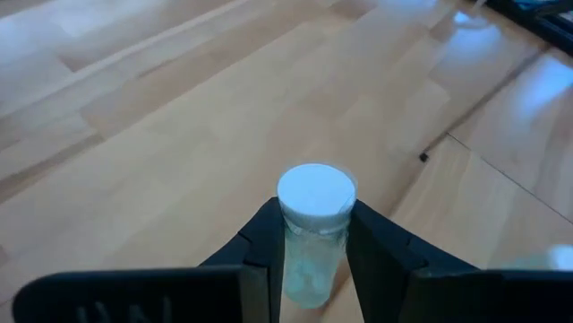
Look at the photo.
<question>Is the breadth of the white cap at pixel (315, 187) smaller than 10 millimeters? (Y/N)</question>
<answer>N</answer>
